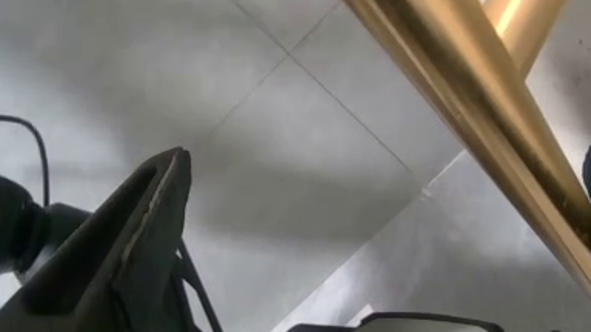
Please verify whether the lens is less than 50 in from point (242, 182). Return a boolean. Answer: True
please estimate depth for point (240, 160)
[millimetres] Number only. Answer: 746
